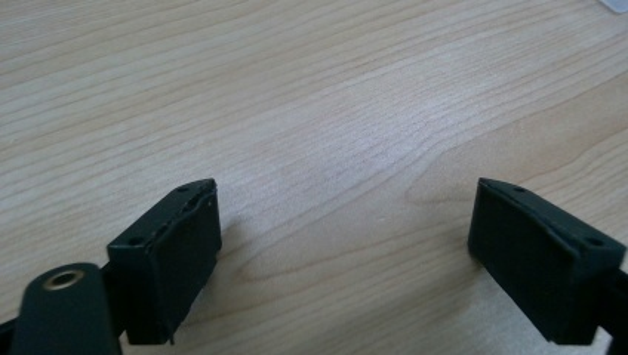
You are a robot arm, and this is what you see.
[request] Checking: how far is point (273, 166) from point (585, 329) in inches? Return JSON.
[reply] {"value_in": 3.6}
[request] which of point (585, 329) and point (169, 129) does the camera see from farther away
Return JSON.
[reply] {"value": "point (169, 129)"}
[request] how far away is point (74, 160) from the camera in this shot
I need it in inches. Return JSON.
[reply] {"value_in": 4.6}
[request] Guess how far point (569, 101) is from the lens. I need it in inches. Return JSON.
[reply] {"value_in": 5.0}
